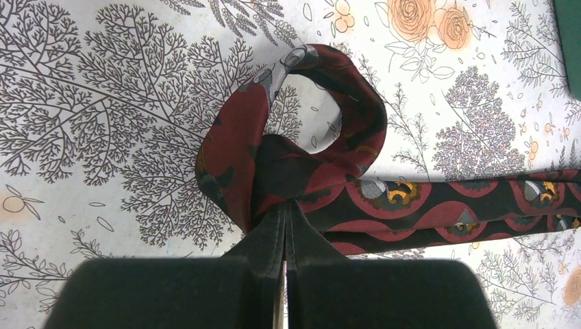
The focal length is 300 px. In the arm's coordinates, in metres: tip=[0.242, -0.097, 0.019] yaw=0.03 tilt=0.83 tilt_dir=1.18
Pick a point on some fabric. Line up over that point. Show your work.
Fabric: pixel (374, 216)
Spot straight below the gripper: (276, 198)
Error right in the picture: about 0.057 m
Error up in the picture: about -0.013 m
Picture right, in the arm's axes = (cos(yaw), sin(yaw)) = (cos(0.03), sin(0.03)) = (1.000, 0.030)
Picture up, in the arm's axes = (-sin(yaw), cos(yaw)) = (-0.030, 1.000)
Move = error right * picture right + error up * picture up = 0.057 * (1.000, 0.030) + (-0.013) * (-0.030, 1.000) = (0.057, -0.011) m
Target = tip + move = (0.242, -0.097) + (0.057, -0.011) = (0.299, -0.108) m
Length of the move = sqrt(0.057^2 + (-0.011)^2) = 0.058 m
Already lined up (within 0.02 m)? 0.058 >= 0.02, so no
